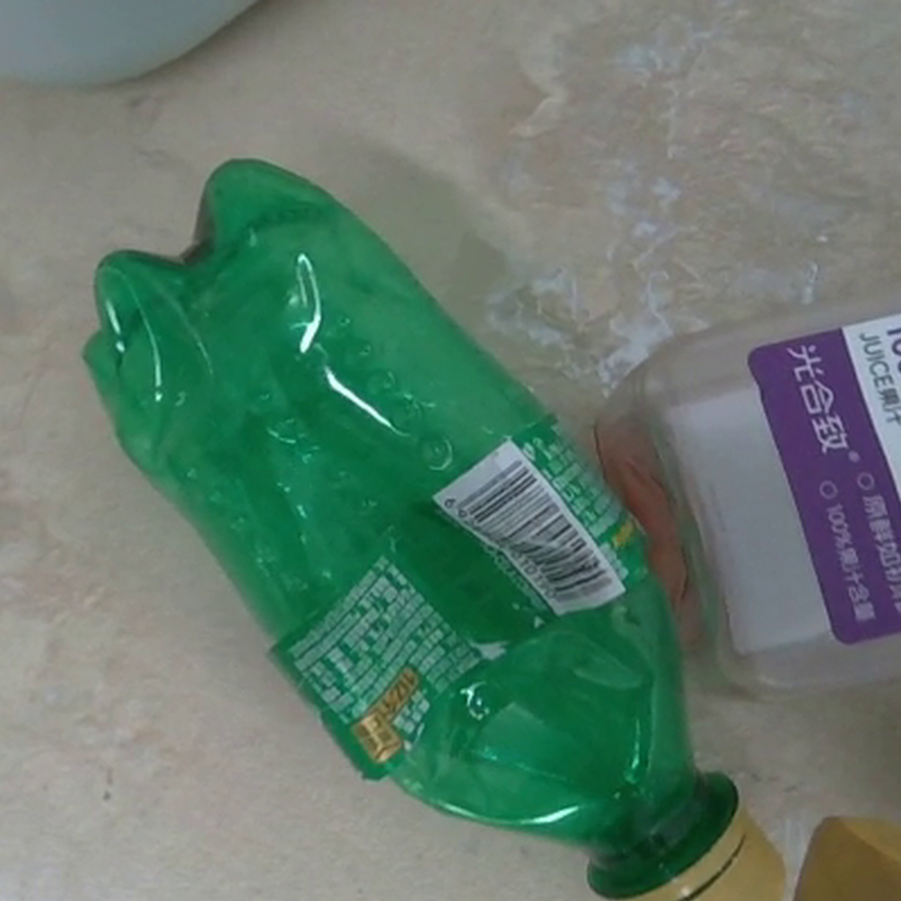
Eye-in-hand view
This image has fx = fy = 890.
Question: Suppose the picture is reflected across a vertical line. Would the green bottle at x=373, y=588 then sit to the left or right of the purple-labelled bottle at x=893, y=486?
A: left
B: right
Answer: B

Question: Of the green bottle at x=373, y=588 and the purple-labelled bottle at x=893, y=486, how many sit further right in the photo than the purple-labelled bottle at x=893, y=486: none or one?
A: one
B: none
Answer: B

